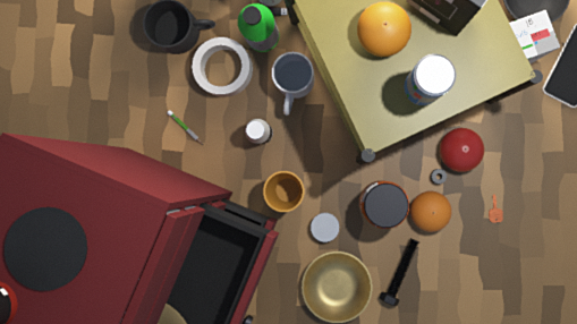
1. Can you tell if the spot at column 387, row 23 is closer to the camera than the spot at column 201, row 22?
yes
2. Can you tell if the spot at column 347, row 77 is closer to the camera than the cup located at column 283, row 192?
yes
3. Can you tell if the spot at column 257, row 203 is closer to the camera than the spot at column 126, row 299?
no
